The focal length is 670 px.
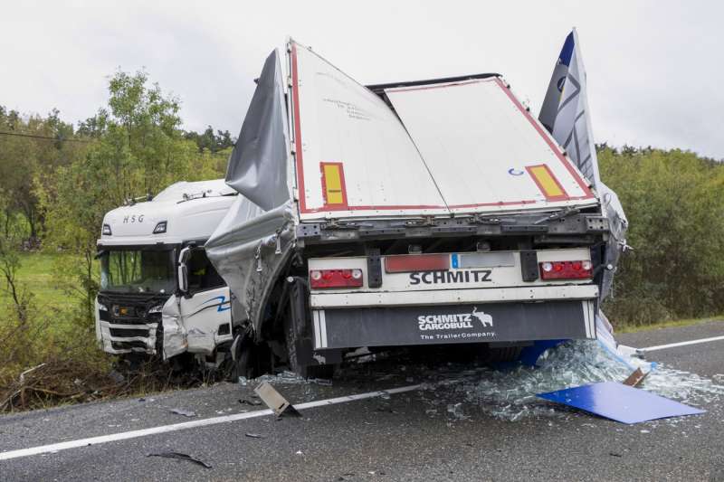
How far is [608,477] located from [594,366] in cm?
232

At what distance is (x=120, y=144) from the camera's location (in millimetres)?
12836

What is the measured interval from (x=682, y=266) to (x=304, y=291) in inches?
670

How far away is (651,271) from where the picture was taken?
18.6 metres

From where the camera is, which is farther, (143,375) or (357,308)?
(143,375)

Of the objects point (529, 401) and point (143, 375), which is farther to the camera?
point (143, 375)

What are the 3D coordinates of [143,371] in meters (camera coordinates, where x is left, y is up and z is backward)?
(2.75, -1.64, -8.41)

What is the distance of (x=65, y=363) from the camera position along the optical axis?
7.65 m

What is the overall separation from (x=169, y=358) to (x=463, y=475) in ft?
18.8

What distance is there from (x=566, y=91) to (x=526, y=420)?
9.28 feet

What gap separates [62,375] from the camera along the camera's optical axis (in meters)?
7.46

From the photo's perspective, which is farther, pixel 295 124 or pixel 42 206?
pixel 42 206

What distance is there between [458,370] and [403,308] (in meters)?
2.02

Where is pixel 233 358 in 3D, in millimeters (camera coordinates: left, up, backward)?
(1495, -1363, -7746)

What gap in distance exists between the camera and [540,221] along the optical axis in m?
4.65

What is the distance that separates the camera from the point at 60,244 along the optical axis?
41.0 ft

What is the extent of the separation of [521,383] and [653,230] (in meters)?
14.3

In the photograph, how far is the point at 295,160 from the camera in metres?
4.83

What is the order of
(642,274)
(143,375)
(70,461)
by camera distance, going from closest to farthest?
(70,461)
(143,375)
(642,274)

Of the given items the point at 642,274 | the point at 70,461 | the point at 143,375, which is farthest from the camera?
the point at 642,274

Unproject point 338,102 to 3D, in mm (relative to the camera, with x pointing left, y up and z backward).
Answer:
(191, 1147, -5539)

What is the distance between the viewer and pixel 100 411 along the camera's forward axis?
513 cm

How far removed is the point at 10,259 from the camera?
12750 mm
